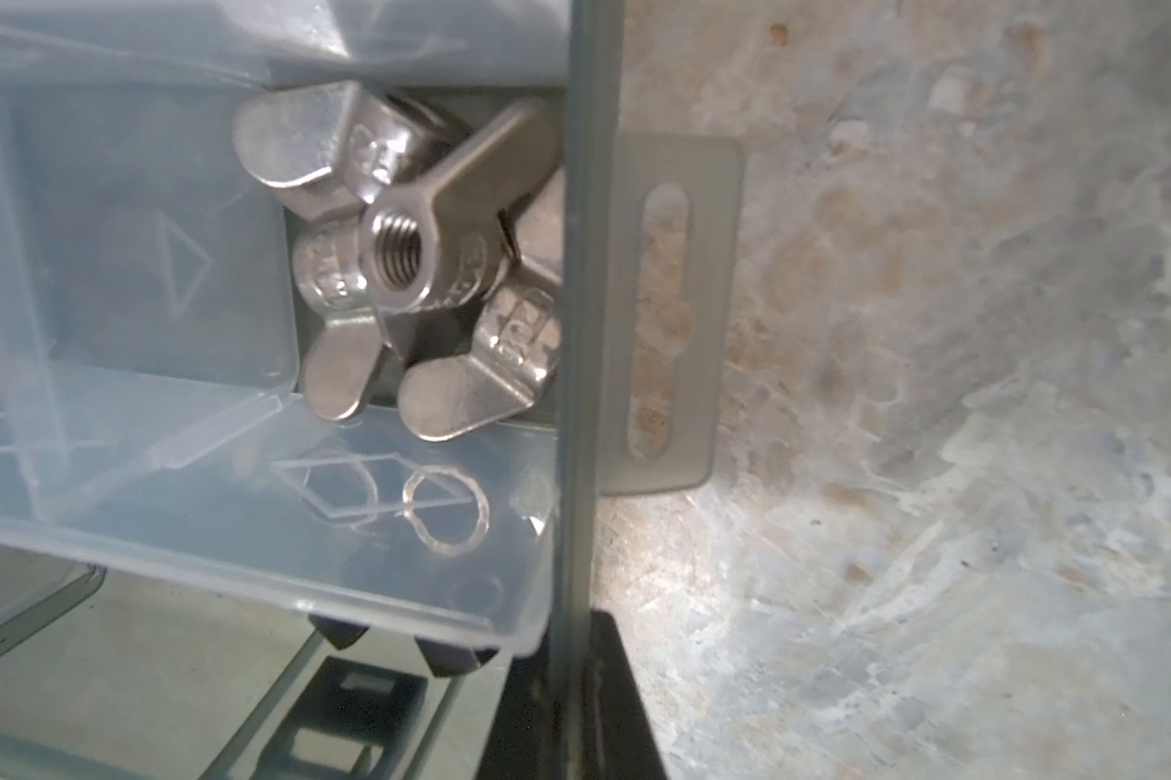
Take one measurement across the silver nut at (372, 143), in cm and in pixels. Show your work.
Actual size ≈ 4.1 cm
Edges: (243, 165), (468, 127)
Size in pixels = √((468 − 243)² + (165 − 127)²) = 228 px
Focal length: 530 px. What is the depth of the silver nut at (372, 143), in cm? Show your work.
Distance = focal length × actual size / size in pixels = 530 × 4.1 / 228 = 9.5 cm
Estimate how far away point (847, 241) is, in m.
0.100
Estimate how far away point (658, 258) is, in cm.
10.6
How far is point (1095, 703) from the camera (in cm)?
11.1
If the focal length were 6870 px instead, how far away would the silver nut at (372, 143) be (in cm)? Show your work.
Distance = focal length × actual size / size in pixels = 6870 × 4.1 / 228 = 123.5 cm
